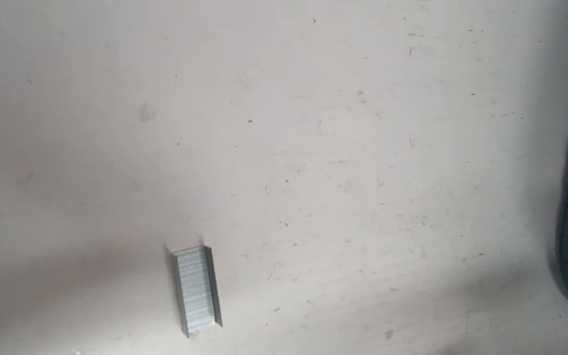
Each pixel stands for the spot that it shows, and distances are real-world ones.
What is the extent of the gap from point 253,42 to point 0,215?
9.7cm

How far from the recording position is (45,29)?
4.54 inches

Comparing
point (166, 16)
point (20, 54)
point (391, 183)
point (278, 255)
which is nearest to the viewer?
point (20, 54)

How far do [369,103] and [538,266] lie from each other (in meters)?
0.138

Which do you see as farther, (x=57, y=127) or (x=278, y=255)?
(x=278, y=255)

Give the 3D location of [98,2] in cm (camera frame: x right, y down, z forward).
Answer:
(-5.6, -4.9, 12.4)

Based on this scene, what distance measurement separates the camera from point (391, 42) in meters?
0.189

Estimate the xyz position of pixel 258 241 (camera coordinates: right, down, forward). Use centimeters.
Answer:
(-1.0, 2.2, 15.2)

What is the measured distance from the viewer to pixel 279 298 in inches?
6.17

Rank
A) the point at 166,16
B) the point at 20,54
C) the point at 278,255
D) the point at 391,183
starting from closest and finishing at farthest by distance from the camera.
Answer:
the point at 20,54
the point at 166,16
the point at 278,255
the point at 391,183

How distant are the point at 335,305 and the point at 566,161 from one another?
0.166 m

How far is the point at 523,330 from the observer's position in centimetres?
23.8

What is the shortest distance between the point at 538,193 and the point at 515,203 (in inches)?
0.78

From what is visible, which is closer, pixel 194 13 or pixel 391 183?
pixel 194 13

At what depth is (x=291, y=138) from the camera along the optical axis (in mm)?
160

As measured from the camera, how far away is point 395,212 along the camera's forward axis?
189mm

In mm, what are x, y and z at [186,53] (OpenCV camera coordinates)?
(-33, -38, 139)

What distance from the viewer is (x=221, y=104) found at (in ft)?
0.477

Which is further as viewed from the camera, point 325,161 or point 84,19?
point 325,161

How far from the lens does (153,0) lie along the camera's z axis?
0.133 meters

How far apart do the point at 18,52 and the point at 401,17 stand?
0.148 metres

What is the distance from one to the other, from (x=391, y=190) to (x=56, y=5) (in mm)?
140

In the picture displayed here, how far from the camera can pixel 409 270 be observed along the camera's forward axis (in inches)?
7.60
